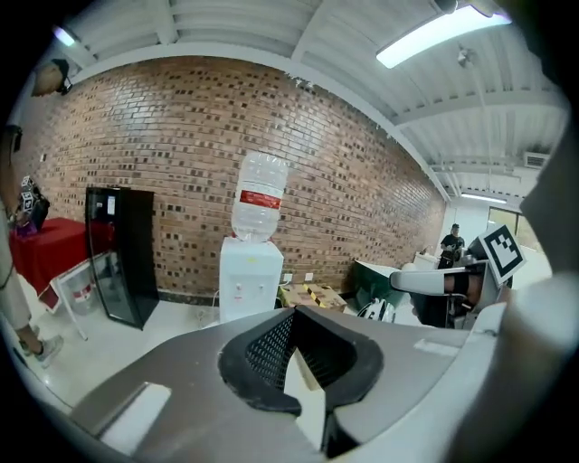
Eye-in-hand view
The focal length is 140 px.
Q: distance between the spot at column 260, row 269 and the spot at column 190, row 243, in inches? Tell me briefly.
The distance is about 31.4 in.
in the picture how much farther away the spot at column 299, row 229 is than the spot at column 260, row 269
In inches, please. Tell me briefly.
Around 26.3 in deeper.
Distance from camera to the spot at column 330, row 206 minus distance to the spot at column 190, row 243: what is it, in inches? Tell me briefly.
13.3 in farther.
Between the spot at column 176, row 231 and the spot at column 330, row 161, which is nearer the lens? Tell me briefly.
The spot at column 176, row 231 is the nearer one.
